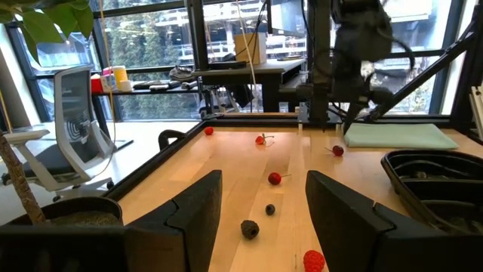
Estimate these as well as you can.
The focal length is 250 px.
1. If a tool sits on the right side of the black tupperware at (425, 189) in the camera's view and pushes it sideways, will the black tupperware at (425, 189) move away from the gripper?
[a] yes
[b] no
[b] no
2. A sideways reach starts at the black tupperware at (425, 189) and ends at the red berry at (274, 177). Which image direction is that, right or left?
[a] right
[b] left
[b] left
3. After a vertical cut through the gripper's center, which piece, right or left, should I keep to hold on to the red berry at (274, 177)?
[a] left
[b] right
[b] right
